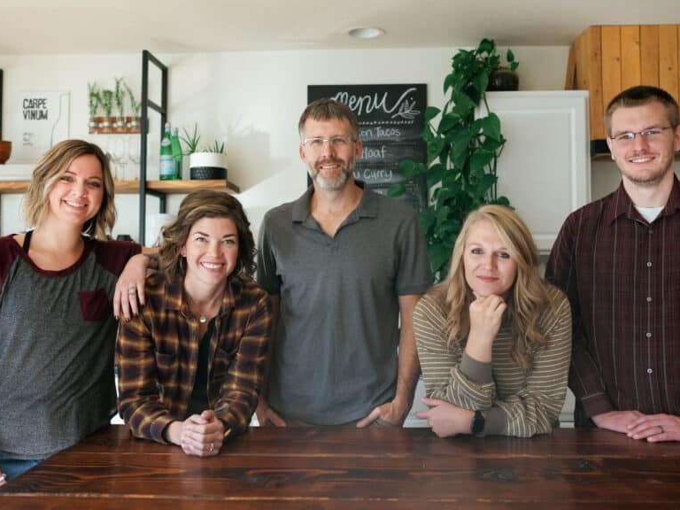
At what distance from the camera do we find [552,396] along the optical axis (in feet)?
5.00

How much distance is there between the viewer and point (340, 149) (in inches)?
72.0

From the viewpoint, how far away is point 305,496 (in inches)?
44.6

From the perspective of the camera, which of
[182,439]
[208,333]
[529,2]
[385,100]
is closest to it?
[182,439]

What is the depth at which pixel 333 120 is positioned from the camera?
71.6 inches

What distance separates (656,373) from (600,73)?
6.72ft

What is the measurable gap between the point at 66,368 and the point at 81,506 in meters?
0.55

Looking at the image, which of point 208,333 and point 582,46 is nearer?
point 208,333

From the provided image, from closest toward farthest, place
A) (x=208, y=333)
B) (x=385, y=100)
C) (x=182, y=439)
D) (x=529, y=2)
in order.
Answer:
1. (x=182, y=439)
2. (x=208, y=333)
3. (x=529, y=2)
4. (x=385, y=100)

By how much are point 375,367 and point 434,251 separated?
1.47m

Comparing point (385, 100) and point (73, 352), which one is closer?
point (73, 352)

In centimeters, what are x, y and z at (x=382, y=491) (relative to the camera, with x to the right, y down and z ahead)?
(8, 41, 114)

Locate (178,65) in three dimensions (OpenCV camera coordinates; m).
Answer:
(-0.90, -1.06, 3.69)

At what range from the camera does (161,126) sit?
143 inches

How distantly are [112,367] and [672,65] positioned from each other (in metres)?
2.97

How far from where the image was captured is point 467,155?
3.27 metres

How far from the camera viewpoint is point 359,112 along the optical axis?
3.58 m

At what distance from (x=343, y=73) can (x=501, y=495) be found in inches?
113

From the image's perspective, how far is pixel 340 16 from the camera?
3110mm

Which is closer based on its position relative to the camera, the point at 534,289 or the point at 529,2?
the point at 534,289

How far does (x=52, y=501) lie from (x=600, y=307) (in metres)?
1.36

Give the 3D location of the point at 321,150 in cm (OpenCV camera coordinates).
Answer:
(-5, -29, 182)

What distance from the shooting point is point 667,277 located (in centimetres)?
167
